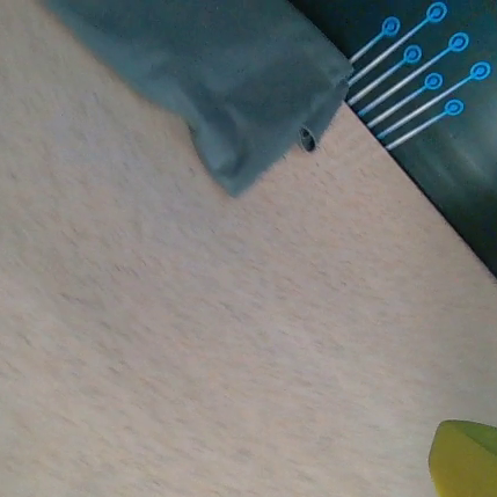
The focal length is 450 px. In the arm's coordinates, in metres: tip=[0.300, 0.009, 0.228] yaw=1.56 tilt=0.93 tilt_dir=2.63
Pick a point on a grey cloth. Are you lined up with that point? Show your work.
Grey cloth: pixel (251, 75)
Going straight down, the gripper lands at: (12, 427)
Error right in the picture ≈ 0.164 m
Error up in the picture ≈ 0.308 m
Picture right, in the arm's axes = (cos(yaw), sin(yaw)) = (cos(1.56), sin(1.56)) = (0.011, 1.000)
Picture up, in the arm's axes = (-sin(yaw), cos(yaw)) = (-1.000, 0.011)
Move = error right × picture right + error up × picture up = 0.164 × (0.011, 1.000) + 0.308 × (-1.000, 0.011) = (-0.306, 0.167) m
New position = tip + move = (0.300, 0.009) + (-0.306, 0.167) = (-0.006, 0.176) m
Distance to move = √((-0.306)² + 0.167²) = 0.349 m
Lined up (within 0.02 m)? 0.349 ≥ 0.02, so no
